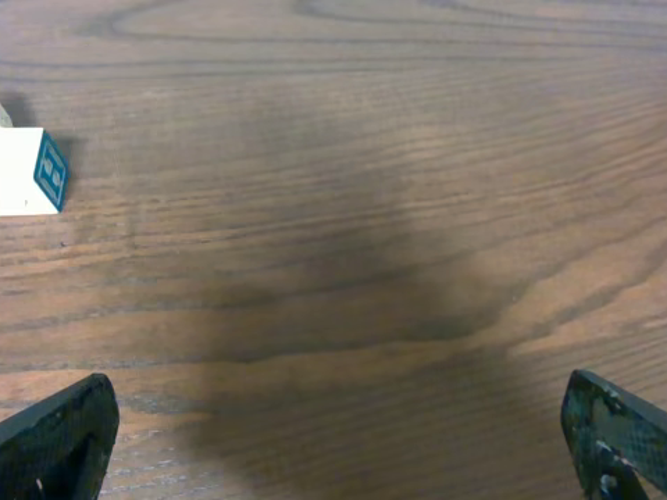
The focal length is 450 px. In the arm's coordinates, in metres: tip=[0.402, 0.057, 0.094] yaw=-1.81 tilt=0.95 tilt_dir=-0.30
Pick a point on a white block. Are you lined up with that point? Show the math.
White block: at (6, 161)
Where the gripper would land if lowered straight down: (307, 458)
Gap right in the picture ≈ -0.139 m
Gap up in the picture ≈ 0.112 m
Picture right, in the arm's axes = (cos(yaw), sin(yaw)) = (cos(-1.81), sin(-1.81)) = (-0.237, -0.972)
Picture up, in the arm's axes = (-sin(yaw), cos(yaw)) = (0.972, -0.237)
Move = gap right × picture right + gap up × picture up = -0.139 × (-0.237, -0.972) + 0.112 × (0.972, -0.237) = (0.142, 0.109) m
New position = tip + move = (0.402, 0.057) + (0.142, 0.109) = (0.544, 0.166) m
Length of the move = √(0.142² + 0.109²) = 0.179 m
Lined up (within 0.02 m)? 0.179 ≥ 0.02, so no
